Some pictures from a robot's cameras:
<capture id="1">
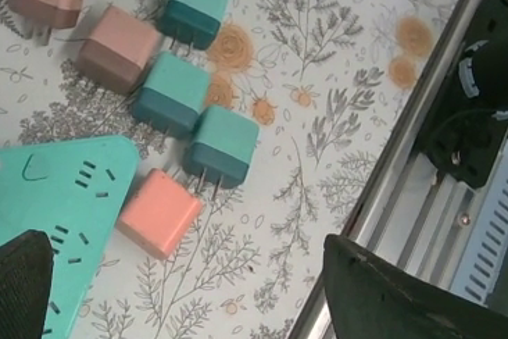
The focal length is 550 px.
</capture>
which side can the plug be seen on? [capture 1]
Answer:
Left.
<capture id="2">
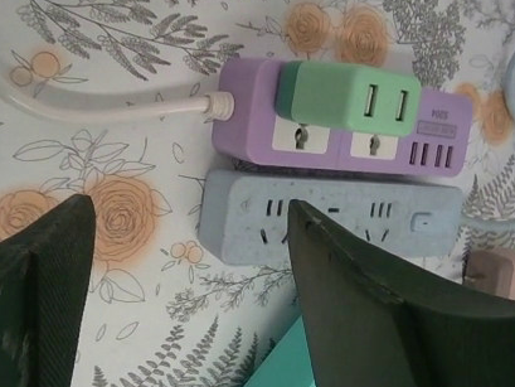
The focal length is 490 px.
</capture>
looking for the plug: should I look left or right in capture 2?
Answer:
Right.
